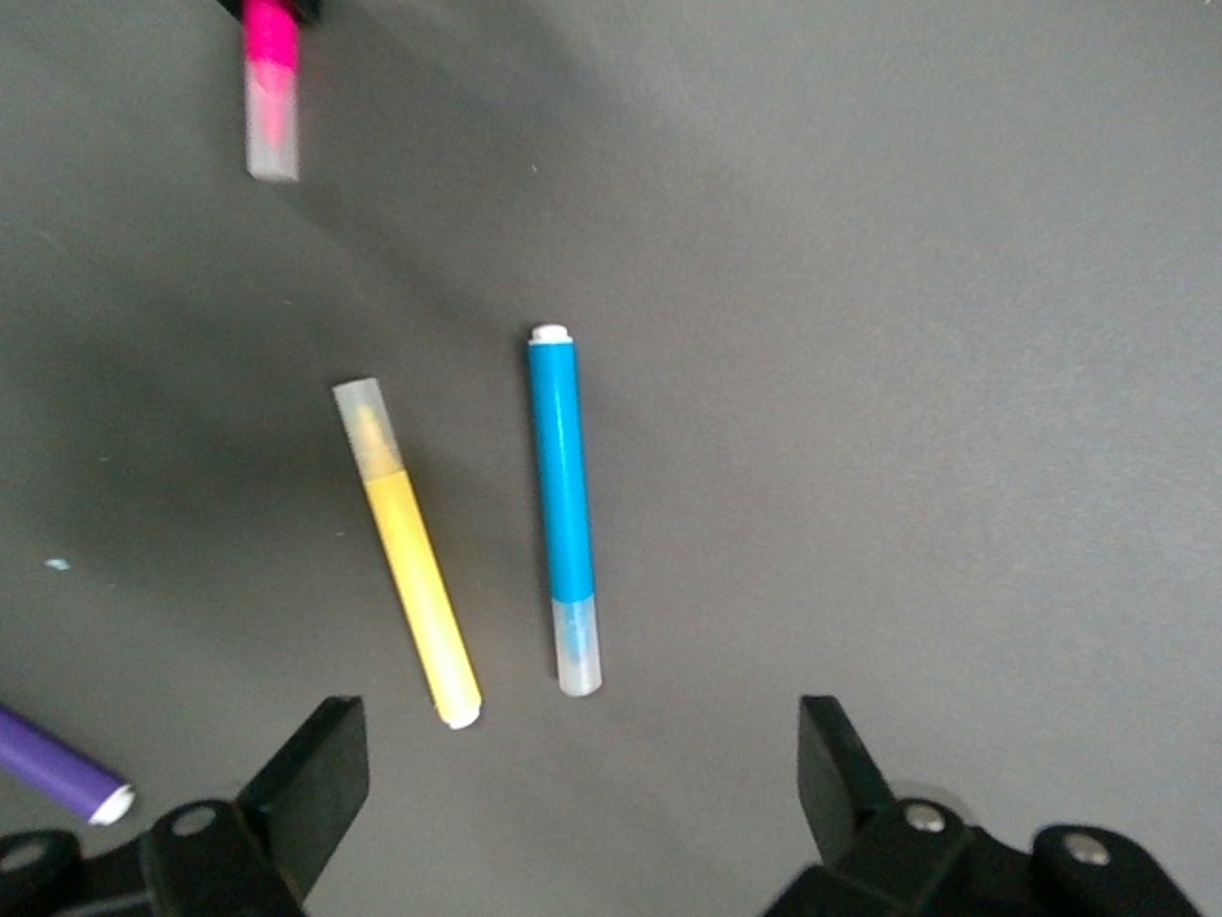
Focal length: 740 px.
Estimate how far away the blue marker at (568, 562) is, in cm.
26.9
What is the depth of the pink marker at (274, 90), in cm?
23.6
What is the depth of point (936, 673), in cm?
27.8
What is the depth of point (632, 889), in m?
0.294
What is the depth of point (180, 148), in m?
0.259
